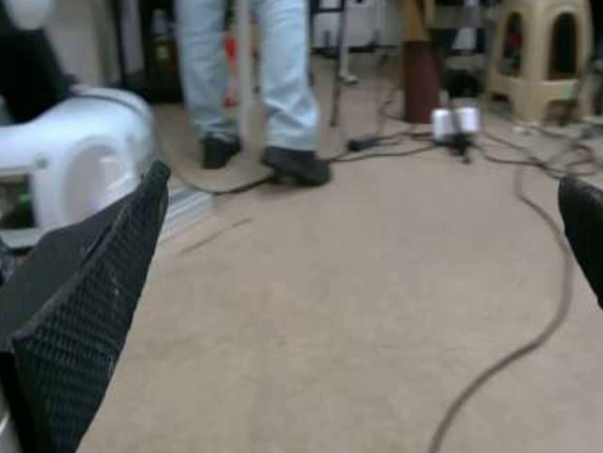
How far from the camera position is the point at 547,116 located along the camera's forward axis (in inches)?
78.65

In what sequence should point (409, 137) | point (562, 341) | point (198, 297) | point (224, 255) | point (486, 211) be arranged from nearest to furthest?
point (562, 341) < point (198, 297) < point (224, 255) < point (486, 211) < point (409, 137)

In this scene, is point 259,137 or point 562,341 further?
point 259,137

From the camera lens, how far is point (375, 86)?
280.6cm

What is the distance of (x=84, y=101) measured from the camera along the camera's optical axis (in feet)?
3.967

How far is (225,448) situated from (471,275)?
601 mm

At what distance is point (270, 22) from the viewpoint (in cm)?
132.0

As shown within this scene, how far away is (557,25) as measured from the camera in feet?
6.333

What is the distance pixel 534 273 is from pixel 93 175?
101.9cm

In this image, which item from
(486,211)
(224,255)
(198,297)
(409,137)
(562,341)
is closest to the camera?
(562,341)

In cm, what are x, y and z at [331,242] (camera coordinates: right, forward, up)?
(7.5, 114.7, -2.9)

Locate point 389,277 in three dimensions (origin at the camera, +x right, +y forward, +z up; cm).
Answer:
(19.2, 100.3, -8.2)

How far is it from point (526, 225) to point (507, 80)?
3.353ft

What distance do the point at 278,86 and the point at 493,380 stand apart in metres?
0.856

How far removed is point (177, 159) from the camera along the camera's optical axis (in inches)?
67.61

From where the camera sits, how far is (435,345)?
81.4cm

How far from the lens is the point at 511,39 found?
6.668ft

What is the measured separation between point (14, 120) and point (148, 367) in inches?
29.11

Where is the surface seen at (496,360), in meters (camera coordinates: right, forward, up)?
(0.328, 0.771, -0.168)

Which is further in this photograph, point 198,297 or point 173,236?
point 173,236

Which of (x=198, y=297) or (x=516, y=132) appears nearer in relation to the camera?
(x=198, y=297)

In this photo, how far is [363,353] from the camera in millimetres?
804

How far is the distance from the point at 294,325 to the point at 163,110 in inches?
69.73
